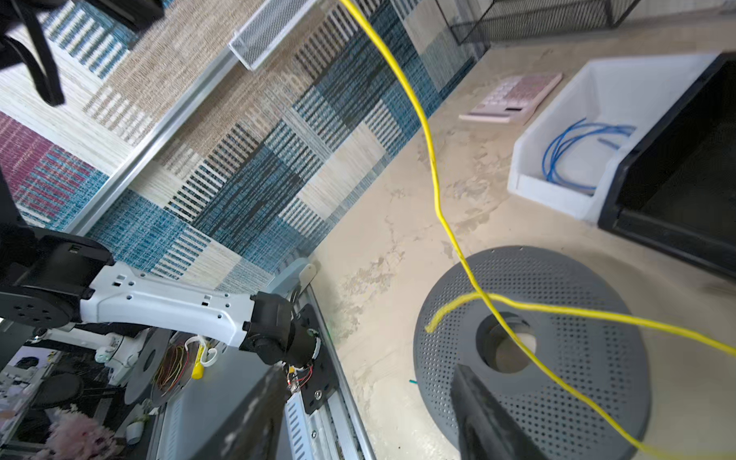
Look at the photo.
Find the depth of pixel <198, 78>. ~0.522 metres
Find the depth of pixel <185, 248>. ~0.667 metres
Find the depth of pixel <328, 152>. ~0.712 metres
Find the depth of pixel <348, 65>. ~0.648 metres
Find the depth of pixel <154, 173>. ~0.581 metres
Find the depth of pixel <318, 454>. ~0.399 metres
